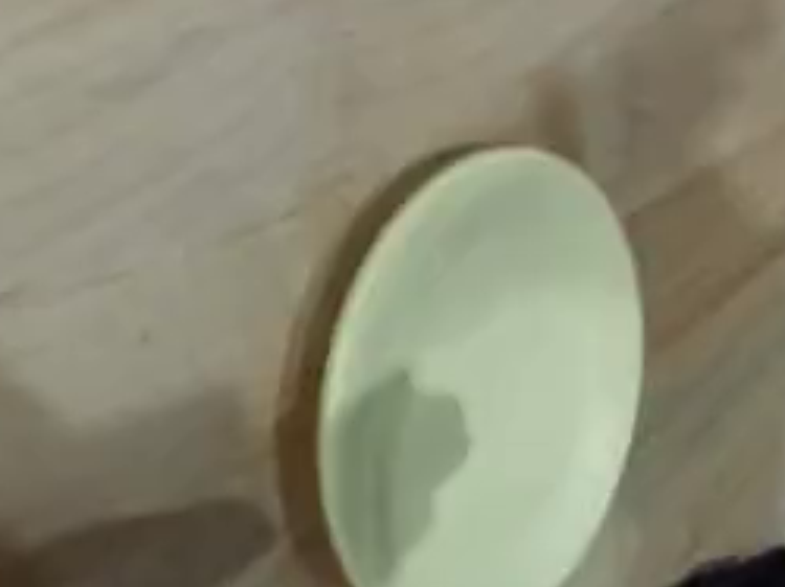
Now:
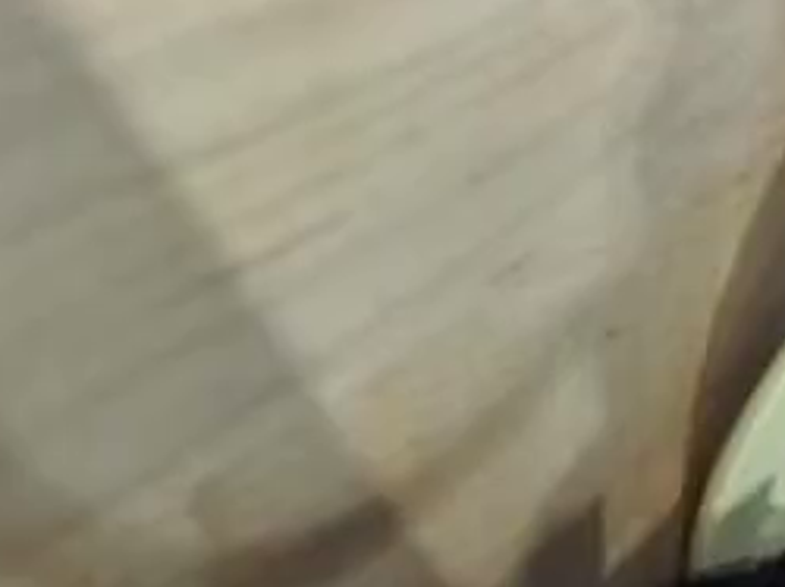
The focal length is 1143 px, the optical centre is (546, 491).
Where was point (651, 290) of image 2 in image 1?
[191, 307]
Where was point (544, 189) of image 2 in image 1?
[26, 244]
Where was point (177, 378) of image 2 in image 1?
out of view
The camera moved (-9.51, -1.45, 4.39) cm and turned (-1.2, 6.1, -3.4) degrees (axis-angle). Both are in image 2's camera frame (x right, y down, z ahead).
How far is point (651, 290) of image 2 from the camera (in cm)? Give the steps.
Match in image 1: (191, 307)
Lens distortion: small
With the camera's turn undone = (191, 307) rotated by (1.2, -6.1, 3.4) degrees = (64, 249)
Shift in x = 64 - 651 = -587 px
Pixels from centre = 64 - 546 = -482 px
Depth = (focal length × move right - pixels from centre × move ahead) / shift = (1143 × (-9.51) - (-482) × 4.39) / (-587) = (-10869.93 - (-2115.98)) / (-587) = -8753.95 / (-587) = 14.9 cm
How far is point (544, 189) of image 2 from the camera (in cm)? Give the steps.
Match in image 1: (26, 244)
Lens distortion: small
With the camera's turn undone = (26, 244) rotated by (1.2, -6.1, 3.4) degrees = (-114, 168)
Shift in x = -114 - 544 = -658 px
Pixels from centre = -114 - 546 = -660 px
Depth = (focal length × move right - pixels from centre × move ahead) / shift = (1143 × (-9.51) - (-660) × 4.39) / (-658) = (-10869.93 - (-2897.4)) / (-658) = -7972.53 / (-658) = 12.1 cm
